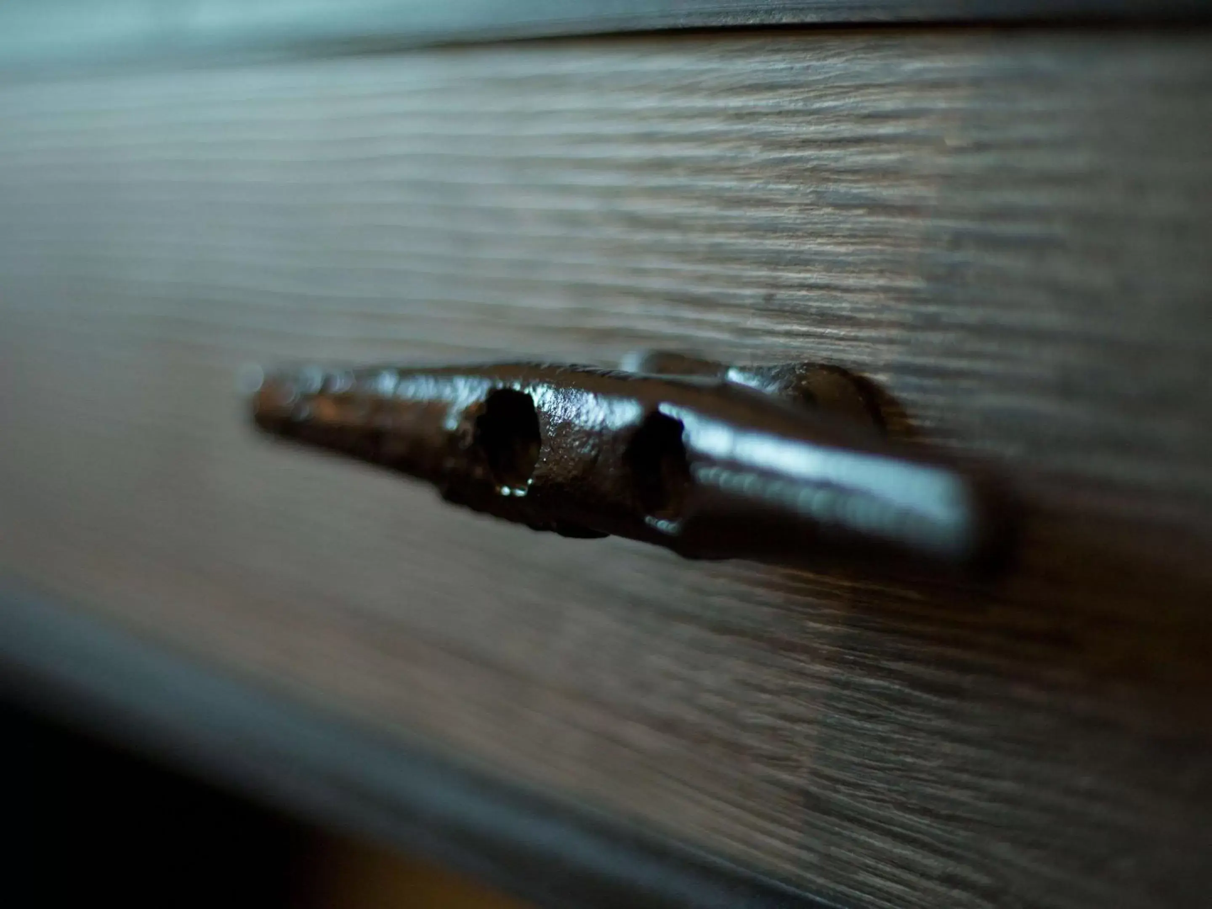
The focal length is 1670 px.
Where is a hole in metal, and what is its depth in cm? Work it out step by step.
Position in the image: (509, 438)
Endpoints: (504, 388), (514, 493)
Apparent span = sqrt((514 - 504)**2 + (493 - 388)**2) = 105 px
Real span ~ 1.2 cm
Distance from the camera = focal length * real span / apparent span = 1670 * 1.2 / 105 = 19.1 cm
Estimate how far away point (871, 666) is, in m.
0.189
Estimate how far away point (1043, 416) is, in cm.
17.5
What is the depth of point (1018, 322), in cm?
17.7
